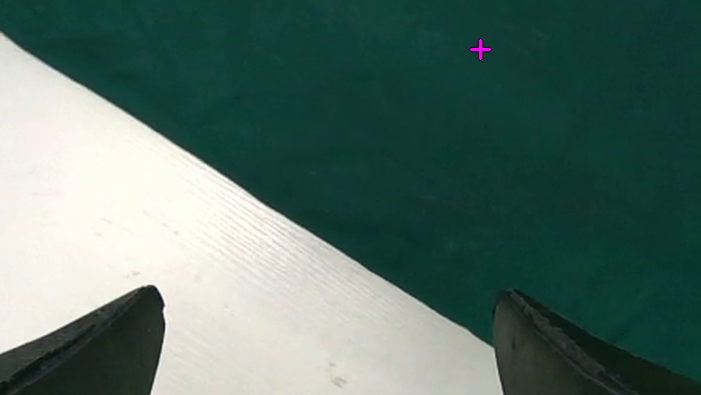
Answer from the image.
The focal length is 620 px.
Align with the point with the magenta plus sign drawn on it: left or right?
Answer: right
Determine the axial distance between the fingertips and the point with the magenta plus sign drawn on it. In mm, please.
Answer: 204
